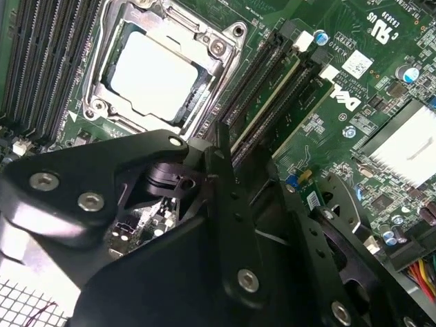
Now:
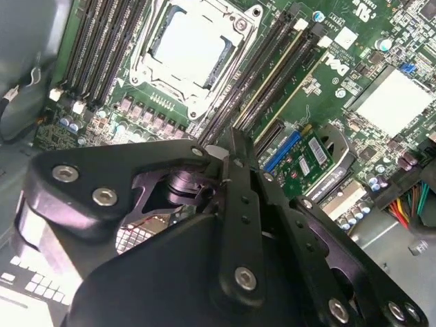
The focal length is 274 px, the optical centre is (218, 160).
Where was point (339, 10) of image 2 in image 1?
[349, 28]
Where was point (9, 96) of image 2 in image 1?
out of view
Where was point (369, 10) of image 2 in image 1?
[389, 28]
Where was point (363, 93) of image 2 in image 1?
[379, 132]
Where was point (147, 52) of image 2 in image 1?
[100, 81]
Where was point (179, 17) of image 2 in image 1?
[137, 39]
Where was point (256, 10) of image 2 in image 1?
[238, 28]
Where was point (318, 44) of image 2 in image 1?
[321, 75]
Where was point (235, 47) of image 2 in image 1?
[211, 76]
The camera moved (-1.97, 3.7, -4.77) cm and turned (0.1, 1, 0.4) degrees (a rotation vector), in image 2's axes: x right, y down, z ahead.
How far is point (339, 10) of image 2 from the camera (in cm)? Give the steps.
Same point in image 1: (349, 28)
Lens distortion: small
With the camera's turn undone = (349, 28) rotated by (-0.1, -1, -0.4) degrees = (342, 29)
Parallax in y = 29 - 10 = 19 px
Pixels from centre = 29 - 160 = -131 px
Depth = (focal length * move down - pixels from centre * move ahead) / parallax = (274 * 3.7 - (-131) * (-4.77)) / 19 = (1013.8 - 624.87) / 19 = 388.93 / 19 = 20.5 cm
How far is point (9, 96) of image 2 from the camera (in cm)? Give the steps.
Same point in image 1: out of view, so can't triangulate
Estimated depth ≈ 19.5 cm
